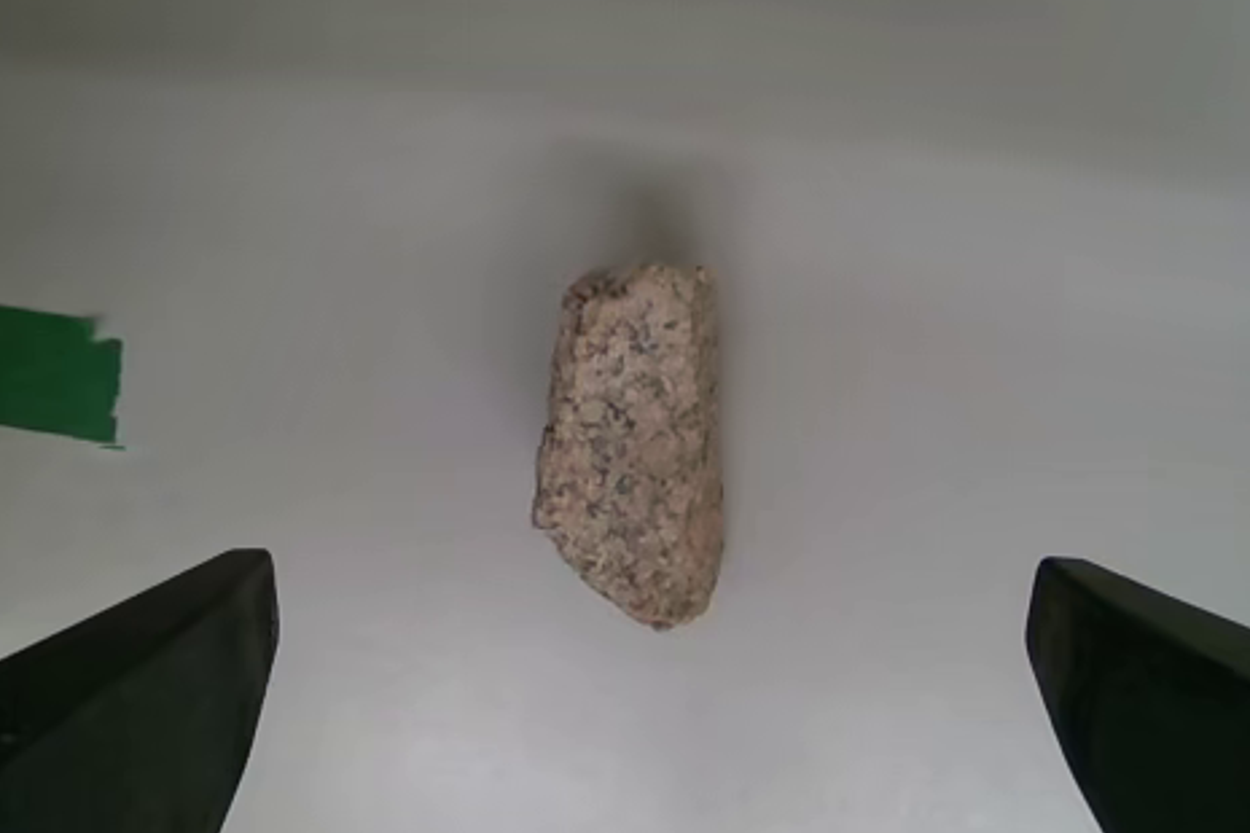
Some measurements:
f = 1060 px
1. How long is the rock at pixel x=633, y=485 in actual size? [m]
0.058 metres
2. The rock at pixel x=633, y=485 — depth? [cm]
17.5 centimetres
